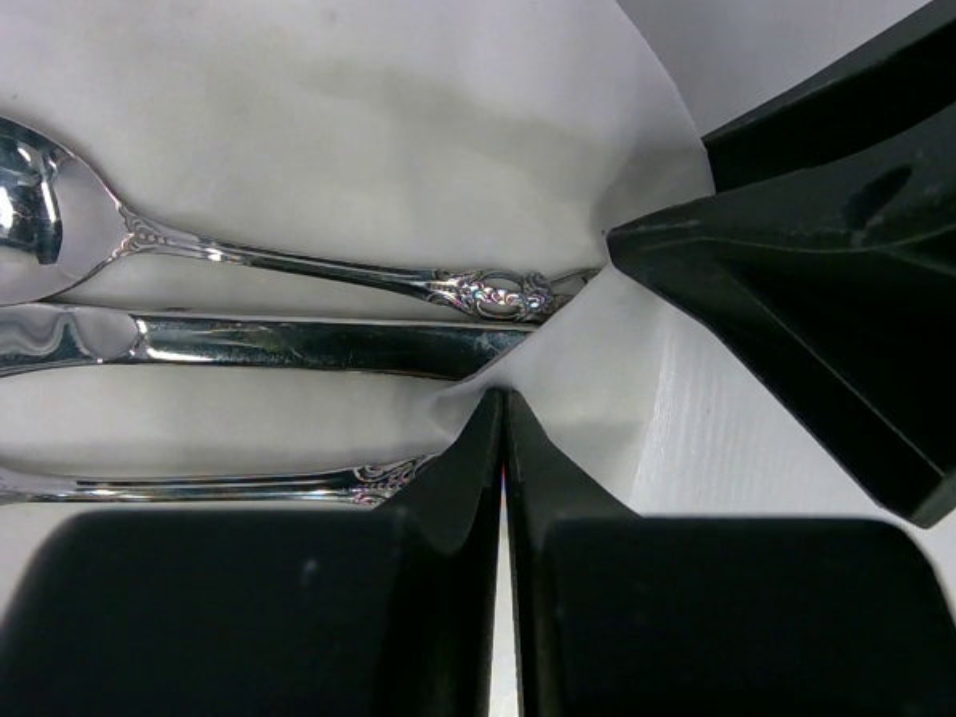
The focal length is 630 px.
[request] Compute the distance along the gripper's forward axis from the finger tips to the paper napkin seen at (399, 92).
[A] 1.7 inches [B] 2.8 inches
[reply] [A]
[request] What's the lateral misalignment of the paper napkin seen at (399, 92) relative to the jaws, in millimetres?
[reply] 20 millimetres to the left
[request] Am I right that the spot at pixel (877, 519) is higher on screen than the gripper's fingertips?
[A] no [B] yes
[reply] [A]
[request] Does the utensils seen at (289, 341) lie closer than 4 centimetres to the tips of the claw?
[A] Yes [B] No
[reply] [B]
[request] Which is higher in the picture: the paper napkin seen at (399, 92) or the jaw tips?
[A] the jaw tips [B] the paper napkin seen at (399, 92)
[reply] [B]
